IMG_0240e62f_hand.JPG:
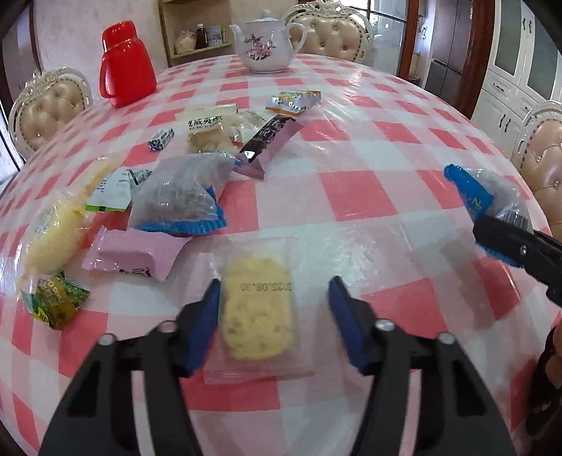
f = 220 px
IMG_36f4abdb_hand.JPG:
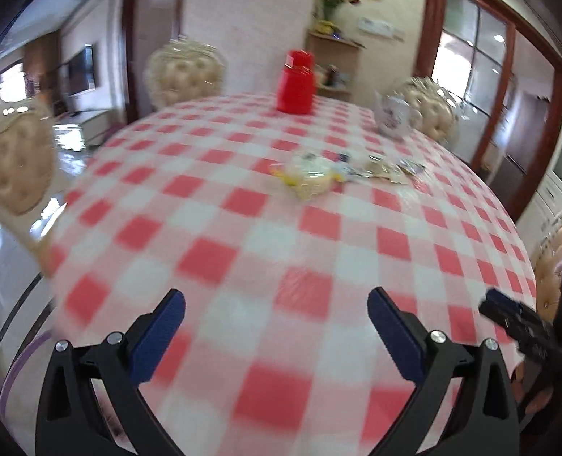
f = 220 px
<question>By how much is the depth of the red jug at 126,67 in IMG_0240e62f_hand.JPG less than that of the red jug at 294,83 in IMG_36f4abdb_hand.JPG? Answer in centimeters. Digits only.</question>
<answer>30.0</answer>
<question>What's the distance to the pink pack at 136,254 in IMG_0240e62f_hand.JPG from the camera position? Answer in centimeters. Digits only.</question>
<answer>11.8</answer>
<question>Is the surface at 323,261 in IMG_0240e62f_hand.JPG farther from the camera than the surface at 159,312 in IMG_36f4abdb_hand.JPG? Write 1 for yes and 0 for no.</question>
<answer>1</answer>
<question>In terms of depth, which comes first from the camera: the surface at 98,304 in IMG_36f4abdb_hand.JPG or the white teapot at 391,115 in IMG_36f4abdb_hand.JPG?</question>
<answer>surface at 98,304 in IMG_36f4abdb_hand.JPG</answer>
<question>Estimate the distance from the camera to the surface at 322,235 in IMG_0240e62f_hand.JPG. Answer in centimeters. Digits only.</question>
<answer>15.3</answer>
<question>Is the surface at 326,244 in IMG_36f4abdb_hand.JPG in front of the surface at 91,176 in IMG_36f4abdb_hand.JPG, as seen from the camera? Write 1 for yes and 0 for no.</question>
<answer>1</answer>
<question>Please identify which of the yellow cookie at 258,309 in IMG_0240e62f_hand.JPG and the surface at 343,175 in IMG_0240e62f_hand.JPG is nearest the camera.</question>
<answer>yellow cookie at 258,309 in IMG_0240e62f_hand.JPG</answer>
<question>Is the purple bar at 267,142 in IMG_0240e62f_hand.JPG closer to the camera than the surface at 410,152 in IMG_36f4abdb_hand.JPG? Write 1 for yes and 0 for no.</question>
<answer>1</answer>
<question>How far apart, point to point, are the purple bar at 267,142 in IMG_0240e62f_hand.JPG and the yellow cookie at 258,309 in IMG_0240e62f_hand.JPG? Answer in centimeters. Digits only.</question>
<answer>14.4</answer>
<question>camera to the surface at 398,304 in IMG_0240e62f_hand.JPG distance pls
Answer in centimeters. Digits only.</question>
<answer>11.9</answer>
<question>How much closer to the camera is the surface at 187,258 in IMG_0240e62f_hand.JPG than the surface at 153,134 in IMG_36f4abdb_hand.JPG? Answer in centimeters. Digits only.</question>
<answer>35.5</answer>
